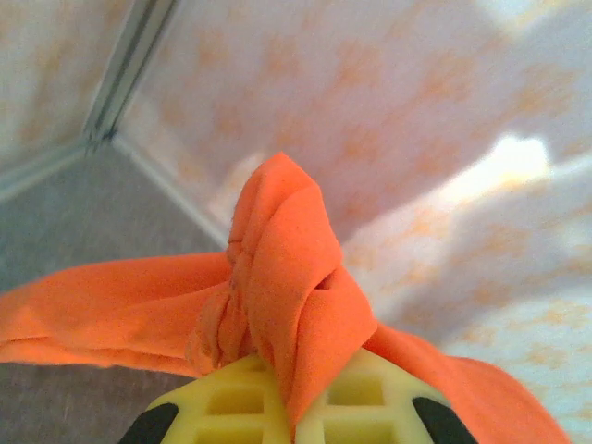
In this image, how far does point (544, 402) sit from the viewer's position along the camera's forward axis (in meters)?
0.593

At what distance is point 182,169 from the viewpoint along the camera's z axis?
59.8 cm

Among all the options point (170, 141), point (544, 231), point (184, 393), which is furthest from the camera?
point (170, 141)

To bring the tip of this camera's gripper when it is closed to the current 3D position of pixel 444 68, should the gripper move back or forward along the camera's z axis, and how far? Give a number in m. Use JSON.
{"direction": "forward", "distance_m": 0.279}

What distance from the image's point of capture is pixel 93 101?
530 millimetres

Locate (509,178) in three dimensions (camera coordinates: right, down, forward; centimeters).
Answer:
(24.9, -5.0, 41.2)

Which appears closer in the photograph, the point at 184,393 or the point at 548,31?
the point at 184,393

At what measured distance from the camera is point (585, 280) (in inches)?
17.59

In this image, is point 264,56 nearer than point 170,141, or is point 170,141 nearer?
point 264,56

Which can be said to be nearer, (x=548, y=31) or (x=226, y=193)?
(x=548, y=31)

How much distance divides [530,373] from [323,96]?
532 mm

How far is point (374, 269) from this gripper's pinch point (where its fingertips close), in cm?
49.2

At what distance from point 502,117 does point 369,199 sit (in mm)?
184

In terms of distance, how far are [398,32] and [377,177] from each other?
17.0 cm

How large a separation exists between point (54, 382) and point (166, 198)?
29.2 cm

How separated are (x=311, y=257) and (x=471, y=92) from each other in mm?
378

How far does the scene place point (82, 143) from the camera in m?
0.542

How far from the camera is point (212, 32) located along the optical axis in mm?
445

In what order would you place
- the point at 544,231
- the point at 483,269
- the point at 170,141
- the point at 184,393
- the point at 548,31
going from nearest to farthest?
1. the point at 184,393
2. the point at 548,31
3. the point at 544,231
4. the point at 483,269
5. the point at 170,141

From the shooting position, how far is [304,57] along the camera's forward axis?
420 millimetres

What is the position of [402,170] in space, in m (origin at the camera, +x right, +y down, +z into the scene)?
(0.139, -0.065, 0.455)

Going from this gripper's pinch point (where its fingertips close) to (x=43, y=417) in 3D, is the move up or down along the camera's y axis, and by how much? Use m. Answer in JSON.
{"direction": "down", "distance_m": 0.166}

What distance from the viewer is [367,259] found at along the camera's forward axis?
1.837ft

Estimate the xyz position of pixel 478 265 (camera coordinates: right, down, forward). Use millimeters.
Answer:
(255, 57, 492)

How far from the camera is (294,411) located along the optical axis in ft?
0.206

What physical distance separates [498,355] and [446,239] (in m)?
0.239

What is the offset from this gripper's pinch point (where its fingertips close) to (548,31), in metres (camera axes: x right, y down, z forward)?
(0.230, -0.207, 0.231)
